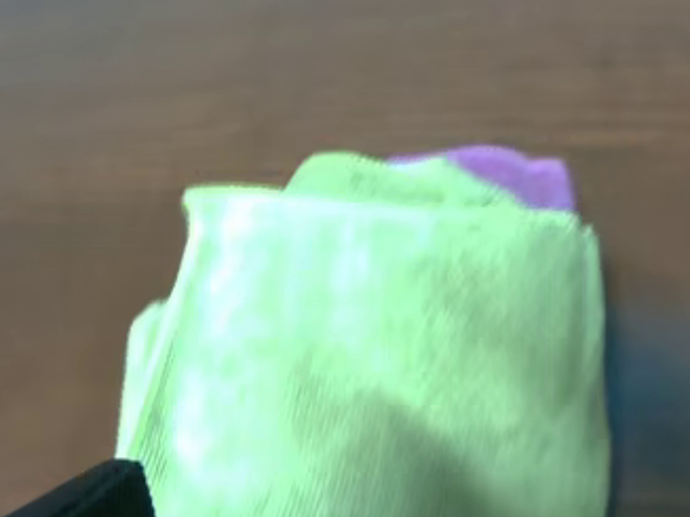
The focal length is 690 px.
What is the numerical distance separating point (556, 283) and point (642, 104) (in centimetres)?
17.1

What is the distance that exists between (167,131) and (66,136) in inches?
2.57

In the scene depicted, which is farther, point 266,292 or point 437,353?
point 266,292

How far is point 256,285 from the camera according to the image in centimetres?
23.5

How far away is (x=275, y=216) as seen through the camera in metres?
0.24

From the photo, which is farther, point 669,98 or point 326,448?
point 669,98

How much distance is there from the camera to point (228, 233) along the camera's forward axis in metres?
0.24

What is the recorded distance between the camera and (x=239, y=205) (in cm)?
24.4

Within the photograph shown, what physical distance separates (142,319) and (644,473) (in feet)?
0.60

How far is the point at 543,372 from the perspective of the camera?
0.20 meters

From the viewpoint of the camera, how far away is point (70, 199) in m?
0.39

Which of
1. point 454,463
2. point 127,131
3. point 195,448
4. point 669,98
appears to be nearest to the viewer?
point 454,463

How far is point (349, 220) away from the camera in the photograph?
0.763 ft

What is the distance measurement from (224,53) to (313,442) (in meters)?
0.30

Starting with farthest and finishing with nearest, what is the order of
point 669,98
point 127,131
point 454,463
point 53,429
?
point 127,131, point 669,98, point 53,429, point 454,463

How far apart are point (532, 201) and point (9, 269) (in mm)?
263

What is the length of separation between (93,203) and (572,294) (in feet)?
0.89

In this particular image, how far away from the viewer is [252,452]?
0.22 metres

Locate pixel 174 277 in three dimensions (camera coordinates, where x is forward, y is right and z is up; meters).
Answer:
(0.337, -0.078, -0.009)

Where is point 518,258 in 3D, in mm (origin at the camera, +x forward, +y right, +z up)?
(210, 55, 0)

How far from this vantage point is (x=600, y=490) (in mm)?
194

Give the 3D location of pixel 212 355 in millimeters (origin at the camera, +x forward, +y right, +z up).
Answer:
(232, -42, -31)

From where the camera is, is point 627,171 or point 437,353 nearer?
point 437,353
